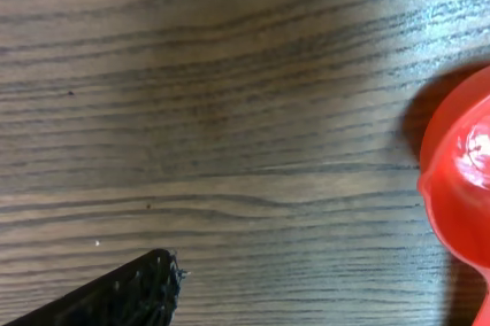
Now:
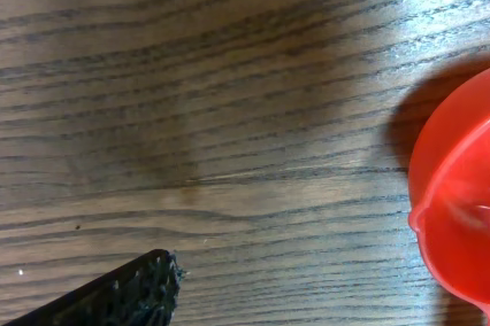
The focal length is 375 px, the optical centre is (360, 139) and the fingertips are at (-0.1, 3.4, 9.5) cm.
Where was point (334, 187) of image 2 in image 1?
[363, 180]
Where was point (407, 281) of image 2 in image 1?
[422, 268]
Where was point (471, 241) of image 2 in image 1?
[473, 216]
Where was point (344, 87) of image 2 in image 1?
[374, 96]
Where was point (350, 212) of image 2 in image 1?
[375, 203]
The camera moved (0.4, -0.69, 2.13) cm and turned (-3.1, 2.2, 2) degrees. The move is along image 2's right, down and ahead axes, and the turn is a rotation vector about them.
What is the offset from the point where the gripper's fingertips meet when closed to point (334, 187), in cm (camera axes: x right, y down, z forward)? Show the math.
Match in image 1: (363, 180)
Lens distortion: small
Corrected for the turn = (363, 180) rotated by (3.1, -2.2, -2) degrees = (350, 160)
Disparity in y = 160 - 187 = -27 px
Pixels from centre = 160 - 139 = 21 px
Depth = (focal length × move down - pixels from centre × move ahead) / disparity = (375 × (-0.69) - 21 × 2.13) / (-27) = (-258.75 - 44.73) / (-27) = -303.48 / (-27) = 11.2 cm
Right of the camera = (x - centre x) × depth / focal length = (334 - 360) × 11.2 / 375 = -0.8 cm
Down from the camera = (y - centre y) × depth / focal length = (187 - 139) × 11.2 / 375 = 1.4 cm
From the fingertips = (right, down, depth) - fingertips = (-0.8, 1.4, 11.2) - (-0.1, 3.4, 9.5) = (-0.7, -2.0, 1.7) cm
Between the fingers? no
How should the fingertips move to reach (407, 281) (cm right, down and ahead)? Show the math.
Match in image 1: (422, 268)
Lens distortion: small
Corrected for the turn = (422, 268) rotated by (3.1, -2.2, -2) degrees = (410, 243)
Disparity in y = 243 - 281 = -38 px
Pixels from centre = 243 - 139 = 104 px
Depth = (focal length × move down - pixels from centre × move ahead) / disparity = (375 × (-0.69) - 104 × 2.13) / (-38) = (-258.75 - 221.52) / (-38) = -480.27 / (-38) = 12.6 cm
Right of the camera = (x - centre x) × depth / focal length = (407 - 360) × 12.6 / 375 = 1.6 cm
Down from the camera = (y - centre y) × depth / focal length = (281 - 139) × 12.6 / 375 = 4.8 cm
From the fingertips = (right, down, depth) - fingertips = (1.6, 4.8, 12.6) - (-0.1, 3.4, 9.5) = (1.7, 1.4, 3.1) cm
Between the fingers? no
